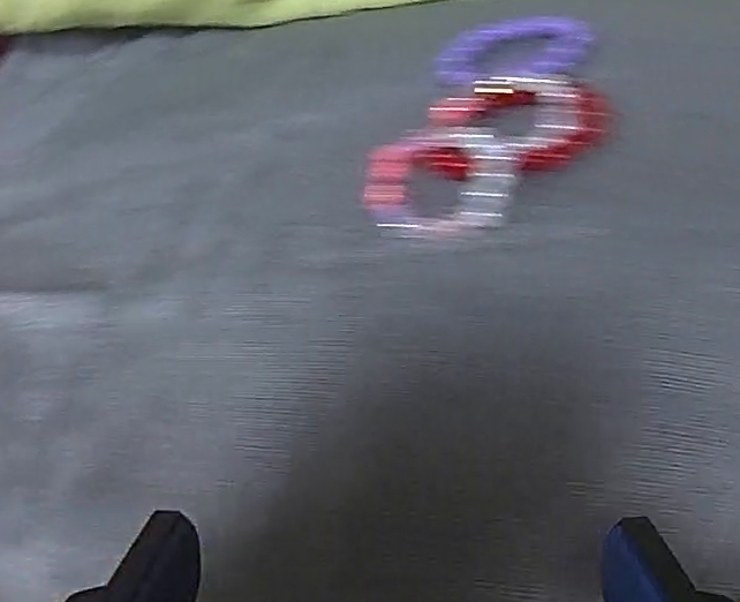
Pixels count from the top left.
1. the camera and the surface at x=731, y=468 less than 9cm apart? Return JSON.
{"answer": false}
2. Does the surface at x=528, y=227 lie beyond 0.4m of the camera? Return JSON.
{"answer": false}
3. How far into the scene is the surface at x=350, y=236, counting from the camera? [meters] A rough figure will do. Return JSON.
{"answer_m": 0.25}
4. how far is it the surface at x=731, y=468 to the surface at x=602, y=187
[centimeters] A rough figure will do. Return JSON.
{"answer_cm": 11}
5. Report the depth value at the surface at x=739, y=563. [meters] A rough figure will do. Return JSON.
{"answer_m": 0.14}
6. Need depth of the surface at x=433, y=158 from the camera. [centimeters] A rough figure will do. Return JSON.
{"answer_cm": 26}
